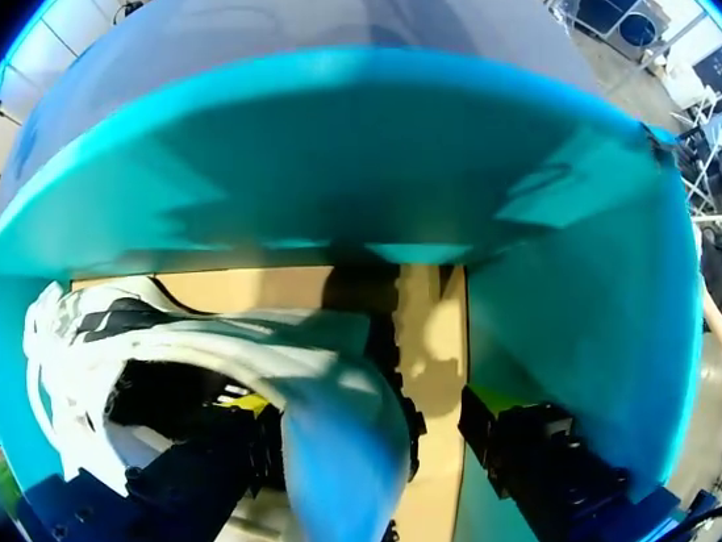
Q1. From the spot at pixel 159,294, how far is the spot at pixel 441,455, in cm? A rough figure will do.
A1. 21cm

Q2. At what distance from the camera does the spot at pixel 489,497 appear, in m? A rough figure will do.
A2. 0.10m

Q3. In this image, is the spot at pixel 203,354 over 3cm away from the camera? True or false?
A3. true

